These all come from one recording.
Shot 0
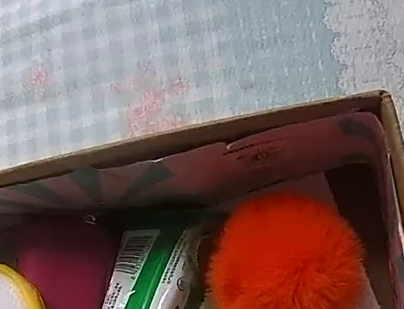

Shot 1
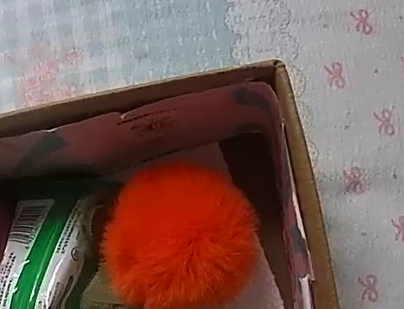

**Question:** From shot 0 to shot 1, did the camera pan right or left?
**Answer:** right

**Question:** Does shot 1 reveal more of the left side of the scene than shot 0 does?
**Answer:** no

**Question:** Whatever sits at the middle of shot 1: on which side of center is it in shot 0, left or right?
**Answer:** right

